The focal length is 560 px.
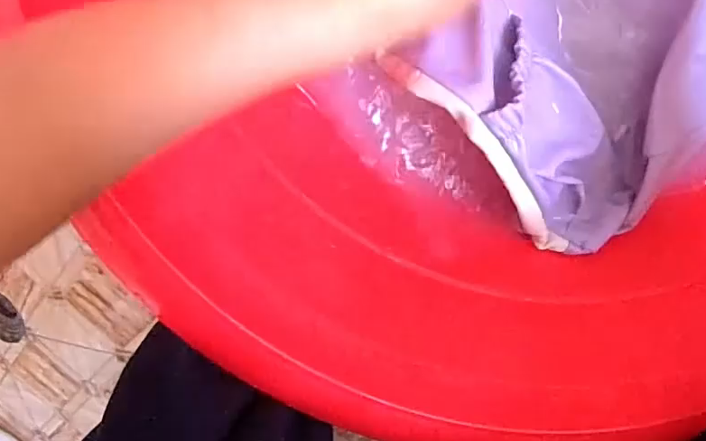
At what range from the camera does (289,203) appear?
1.055 feet

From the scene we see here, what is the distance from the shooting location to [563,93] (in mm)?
342

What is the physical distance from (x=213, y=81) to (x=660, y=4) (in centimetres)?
31.3

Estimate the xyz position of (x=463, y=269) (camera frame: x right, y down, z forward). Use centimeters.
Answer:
(7.2, 3.3, 36.0)

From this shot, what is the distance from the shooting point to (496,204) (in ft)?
1.338

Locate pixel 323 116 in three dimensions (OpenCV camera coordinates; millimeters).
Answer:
(-21, -71, 380)

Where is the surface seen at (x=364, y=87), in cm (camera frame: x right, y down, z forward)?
(0.7, -9.0, 37.1)

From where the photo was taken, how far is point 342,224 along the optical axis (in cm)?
34.0

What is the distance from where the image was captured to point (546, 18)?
0.338 metres

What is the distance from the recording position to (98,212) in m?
0.236

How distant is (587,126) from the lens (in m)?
0.353

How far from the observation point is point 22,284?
580 millimetres

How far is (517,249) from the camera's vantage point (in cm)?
38.6
